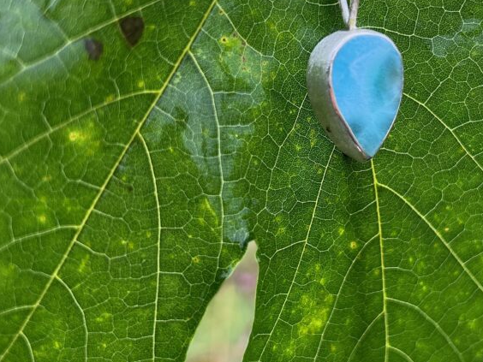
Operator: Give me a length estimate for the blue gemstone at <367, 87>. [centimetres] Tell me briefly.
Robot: Roughly 1.6 cm at its longest.
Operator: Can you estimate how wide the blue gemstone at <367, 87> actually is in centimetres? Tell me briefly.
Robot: Probably around 0.9 cm.
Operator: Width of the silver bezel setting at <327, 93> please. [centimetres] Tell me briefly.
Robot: Close to 1.2 cm.
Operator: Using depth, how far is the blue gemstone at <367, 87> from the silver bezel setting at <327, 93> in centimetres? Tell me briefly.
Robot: Around 0.5 cm.
